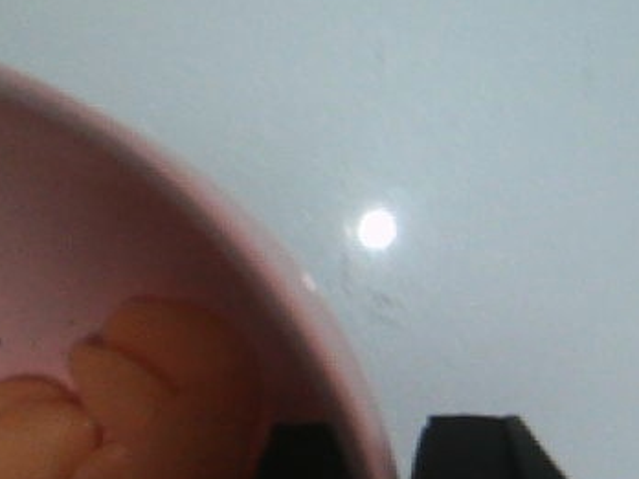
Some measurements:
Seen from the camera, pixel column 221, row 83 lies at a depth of 37.5 centimetres.
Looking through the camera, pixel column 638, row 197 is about 35.4 centimetres away.
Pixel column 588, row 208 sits 35.1 centimetres from the camera.
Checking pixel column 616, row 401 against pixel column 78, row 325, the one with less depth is pixel column 78, row 325.
